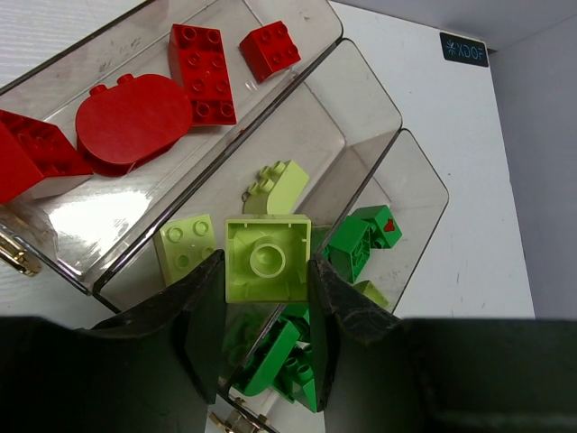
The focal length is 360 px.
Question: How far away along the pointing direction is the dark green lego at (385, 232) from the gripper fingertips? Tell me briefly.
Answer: About 92mm.

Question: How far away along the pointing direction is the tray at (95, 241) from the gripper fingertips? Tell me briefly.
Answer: About 35mm.

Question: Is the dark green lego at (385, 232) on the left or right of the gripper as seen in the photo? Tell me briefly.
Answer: Right, I think.

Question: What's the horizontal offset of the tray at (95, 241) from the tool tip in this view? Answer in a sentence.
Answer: My estimate is 102mm left.

